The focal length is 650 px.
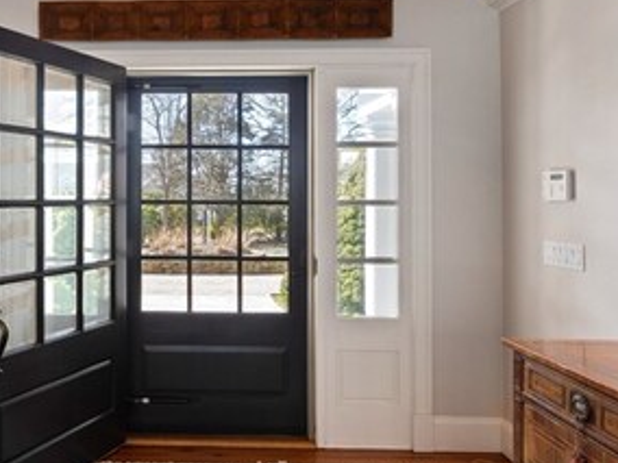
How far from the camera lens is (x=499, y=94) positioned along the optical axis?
141 inches

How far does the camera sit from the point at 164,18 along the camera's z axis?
3.22 m

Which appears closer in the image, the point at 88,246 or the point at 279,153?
the point at 88,246

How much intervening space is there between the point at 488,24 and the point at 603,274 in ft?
4.74

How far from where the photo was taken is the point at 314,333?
11.8ft

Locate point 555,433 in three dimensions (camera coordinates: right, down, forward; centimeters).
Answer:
(67, 57, 208)

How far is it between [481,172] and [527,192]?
0.27 meters

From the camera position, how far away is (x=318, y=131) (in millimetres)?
3458

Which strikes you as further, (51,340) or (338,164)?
(338,164)

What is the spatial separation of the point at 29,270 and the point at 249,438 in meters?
1.61

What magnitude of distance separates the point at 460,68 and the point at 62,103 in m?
2.05

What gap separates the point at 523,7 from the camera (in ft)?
11.0

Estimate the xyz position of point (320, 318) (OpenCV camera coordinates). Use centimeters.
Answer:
(3, 45, 352)

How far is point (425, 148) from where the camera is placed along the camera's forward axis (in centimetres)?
352

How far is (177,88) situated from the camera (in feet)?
11.3

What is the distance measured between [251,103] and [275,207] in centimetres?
59

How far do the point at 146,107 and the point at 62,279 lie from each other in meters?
1.11

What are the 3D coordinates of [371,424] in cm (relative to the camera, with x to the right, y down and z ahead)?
(29, 100, 359)

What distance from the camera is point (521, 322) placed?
137 inches

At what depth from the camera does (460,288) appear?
3602mm
